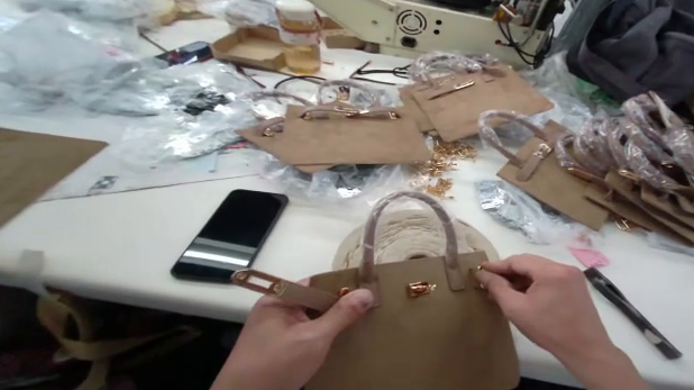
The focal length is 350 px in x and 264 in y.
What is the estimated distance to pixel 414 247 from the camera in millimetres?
461

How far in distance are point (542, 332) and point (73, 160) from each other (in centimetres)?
69.6

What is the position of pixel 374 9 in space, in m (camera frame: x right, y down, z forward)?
(0.065, -0.591, 0.815)

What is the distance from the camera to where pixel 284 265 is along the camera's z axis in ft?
1.559

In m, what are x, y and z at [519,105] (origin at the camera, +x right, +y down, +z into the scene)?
(0.324, -0.227, 0.601)

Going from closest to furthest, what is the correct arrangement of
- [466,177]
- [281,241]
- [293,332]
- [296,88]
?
[293,332] → [281,241] → [466,177] → [296,88]

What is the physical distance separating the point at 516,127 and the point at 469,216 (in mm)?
284

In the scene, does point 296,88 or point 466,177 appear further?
point 296,88

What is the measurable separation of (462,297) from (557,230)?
0.716 feet

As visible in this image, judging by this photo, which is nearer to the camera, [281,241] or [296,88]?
[281,241]

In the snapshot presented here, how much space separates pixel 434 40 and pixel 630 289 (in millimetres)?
829

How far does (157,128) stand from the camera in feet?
2.169

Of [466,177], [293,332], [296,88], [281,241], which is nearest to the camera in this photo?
[293,332]

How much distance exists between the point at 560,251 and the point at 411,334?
0.287m

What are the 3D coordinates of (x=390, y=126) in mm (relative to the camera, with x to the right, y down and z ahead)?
(76, -159, 608)

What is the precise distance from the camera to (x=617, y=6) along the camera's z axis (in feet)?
1.825

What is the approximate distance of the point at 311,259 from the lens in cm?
47.0

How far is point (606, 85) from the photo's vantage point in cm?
59.0

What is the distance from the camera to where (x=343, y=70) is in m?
0.847

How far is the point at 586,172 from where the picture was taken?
515 mm

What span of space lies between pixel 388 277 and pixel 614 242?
39.5 centimetres

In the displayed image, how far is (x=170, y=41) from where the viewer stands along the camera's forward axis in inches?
36.81
